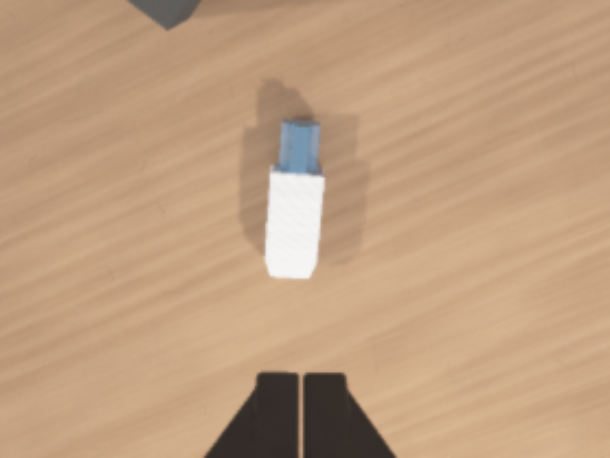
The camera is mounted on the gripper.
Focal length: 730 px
The depth of the plug seen at [295, 202] is 0.225 meters.
distance from the spot at pixel [518, 399] to the plug seen at [295, 202] is roughly 0.113 meters
Of the spot at pixel [393, 358] and the spot at pixel [312, 189], the more remote from the camera is the spot at pixel [393, 358].
The distance between the lens and the spot at pixel [71, 196] is 0.235 meters.
From the lens, the spot at pixel [516, 121] is about 0.228 meters away.
